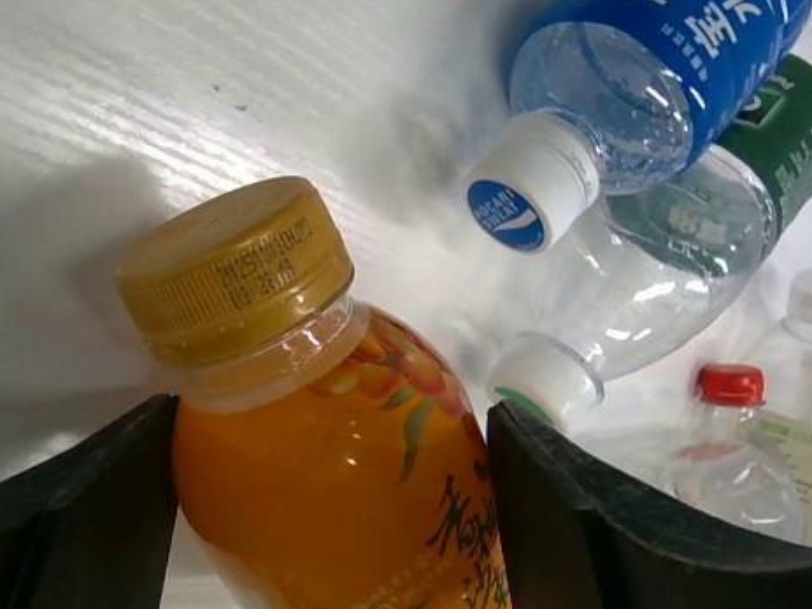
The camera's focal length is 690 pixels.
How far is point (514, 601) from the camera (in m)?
0.127
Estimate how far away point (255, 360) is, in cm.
11.4
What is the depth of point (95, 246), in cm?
14.4
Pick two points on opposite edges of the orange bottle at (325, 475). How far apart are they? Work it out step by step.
Physical size ≈ 5.5 cm
Edges: (207, 549), (462, 391)
Size in the image = sqrt((462 - 207)^2 + (549 - 391)^2) = 300 px
